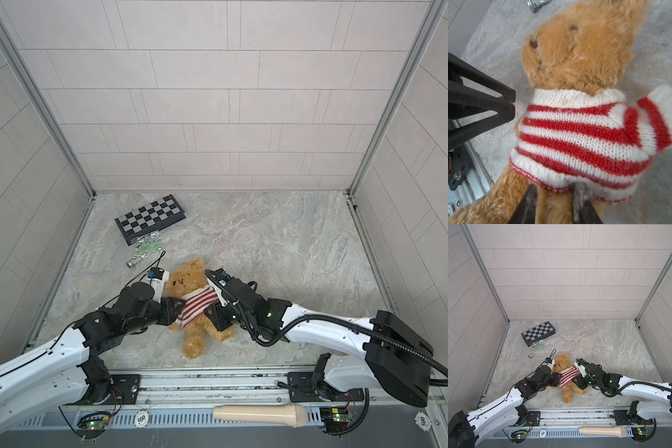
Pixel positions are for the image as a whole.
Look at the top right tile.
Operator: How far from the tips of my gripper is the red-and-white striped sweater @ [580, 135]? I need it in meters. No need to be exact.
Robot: Estimated at 0.04 meters.
